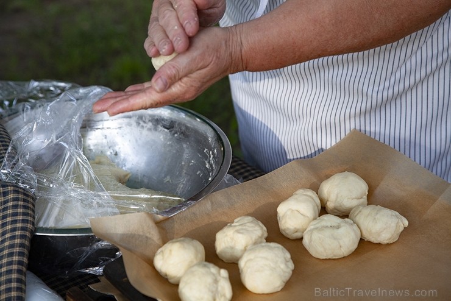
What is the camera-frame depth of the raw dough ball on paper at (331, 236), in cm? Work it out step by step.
Edges: (302, 236), (360, 236)
Actual span across the view ≈ 6.0 cm
Span in the image = 360 - 302 = 58 px
Focal length ≈ 1080 px
Distance from the camera = focal length * actual span / span in the image = 1080 * 6.0 / 58 = 111.7 cm
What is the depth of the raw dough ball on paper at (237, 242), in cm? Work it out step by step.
Edges: (217, 256), (261, 222)
Actual span across the view ≈ 5.7 cm
Span in the image = sqrt((261 - 217)^2 + (256 - 222)^2) = 56 px
Distance from the camera = focal length * actual span / span in the image = 1080 * 5.7 / 56 = 109.9 cm
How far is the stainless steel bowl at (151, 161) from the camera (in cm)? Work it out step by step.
Edges: (28, 266), (218, 128)
Actual span across the view ≈ 28.9 cm
Span in the image = sqrt((218 - 28)^2 + (266 - 128)^2) = 235 px
Distance from the camera = focal length * actual span / span in the image = 1080 * 28.9 / 235 = 132.8 cm
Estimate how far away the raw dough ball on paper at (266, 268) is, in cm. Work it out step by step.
Edges: (238, 268), (294, 268)
Actual span across the view ≈ 5.6 cm
Span in the image = 294 - 238 = 56 px
Distance from the camera = focal length * actual span / span in the image = 1080 * 5.6 / 56 = 108.0 cm
